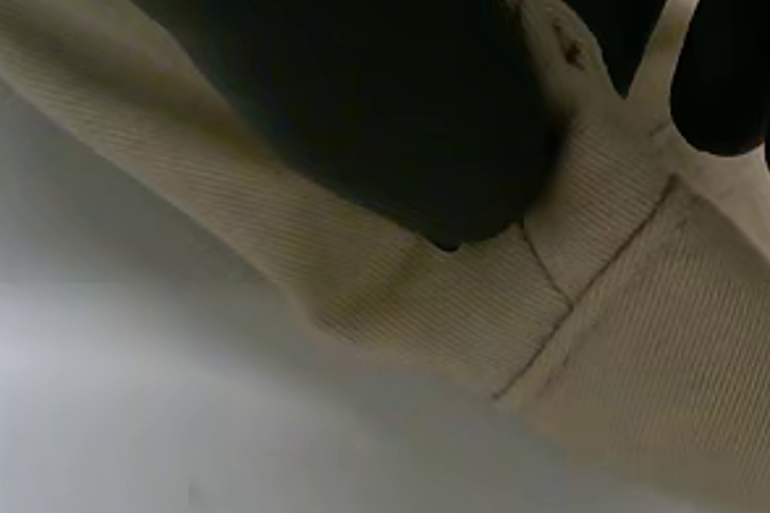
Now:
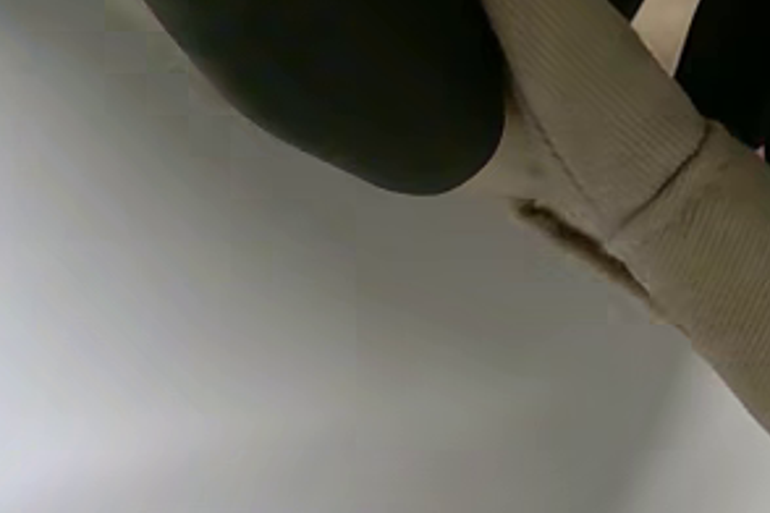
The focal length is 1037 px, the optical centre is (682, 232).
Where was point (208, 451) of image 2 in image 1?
out of view
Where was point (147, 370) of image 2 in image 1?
out of view
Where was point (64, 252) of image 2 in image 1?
out of view
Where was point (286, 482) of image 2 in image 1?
out of view
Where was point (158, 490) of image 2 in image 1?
out of view
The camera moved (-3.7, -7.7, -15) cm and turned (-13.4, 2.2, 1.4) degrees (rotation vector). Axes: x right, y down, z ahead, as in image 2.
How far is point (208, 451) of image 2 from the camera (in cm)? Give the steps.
In image 1: out of view, so can't triangulate
Depth by eye ≈ 23.5 cm
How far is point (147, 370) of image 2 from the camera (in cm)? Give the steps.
In image 1: out of view, so can't triangulate
Depth by eye ≈ 23.8 cm
